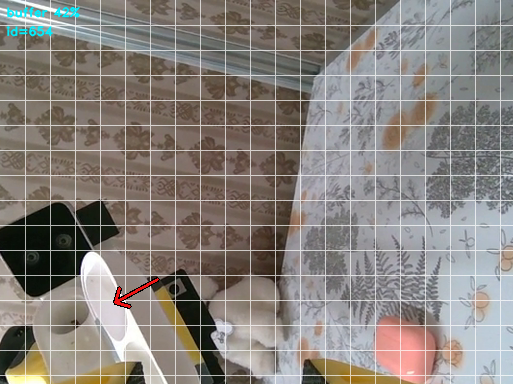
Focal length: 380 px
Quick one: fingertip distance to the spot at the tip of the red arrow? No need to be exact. 4 cm
